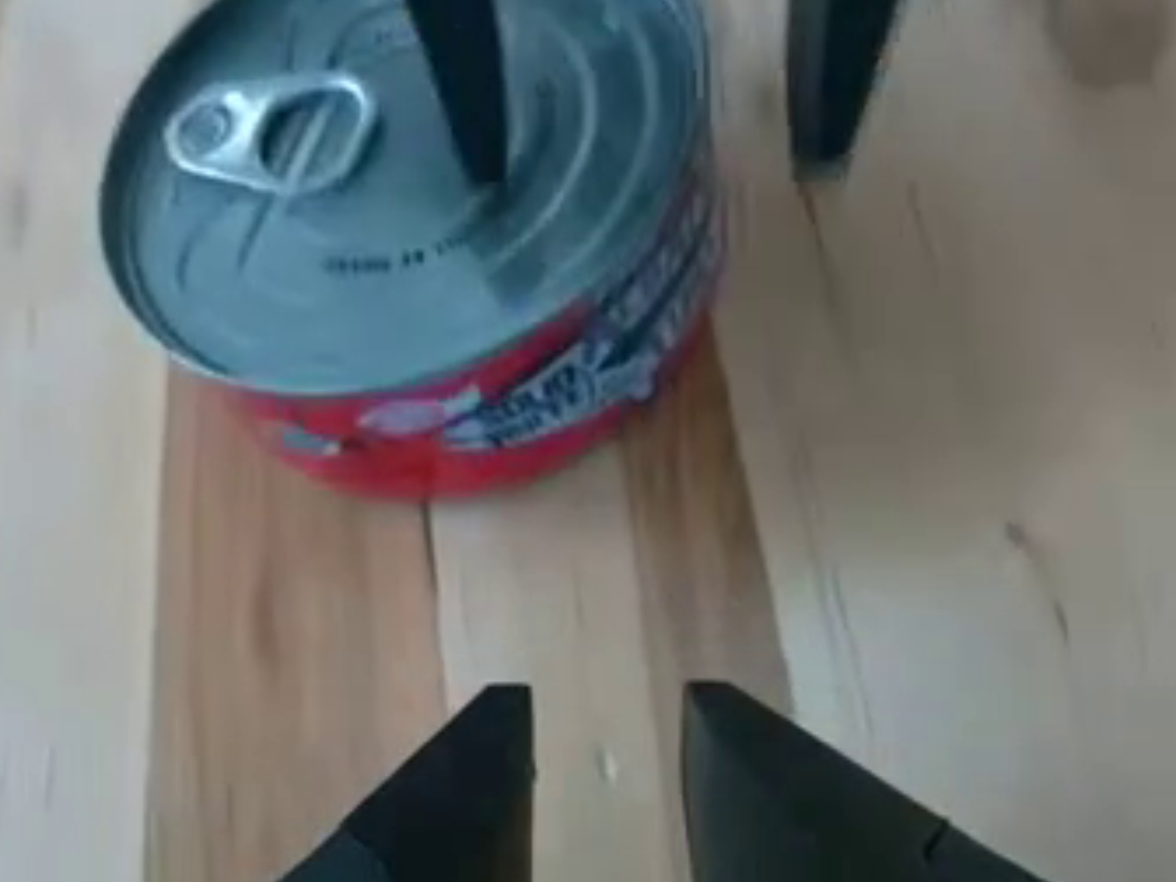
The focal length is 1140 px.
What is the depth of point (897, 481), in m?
0.146
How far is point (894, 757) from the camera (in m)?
0.132
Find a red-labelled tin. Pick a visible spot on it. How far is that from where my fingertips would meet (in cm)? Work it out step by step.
Where the fingertips would meet: at (620, 741), depth ≈ 11.0 cm
Red-labelled tin: at (411, 236), depth ≈ 13.7 cm
Ahead = object depth - fingertip depth = 13.7 - 11.0 = 2.7 cm
Right of the fingertips ≈ -2.3 cm
Down from the fingertips ≈ -5.6 cm
Total distance = sqrt(ahead^2 + right^2 + down^2) = sqrt(2.7^2 + (-2.3)^2 + (-5.6)^2) = 6.6 cm
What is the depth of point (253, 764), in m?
0.153
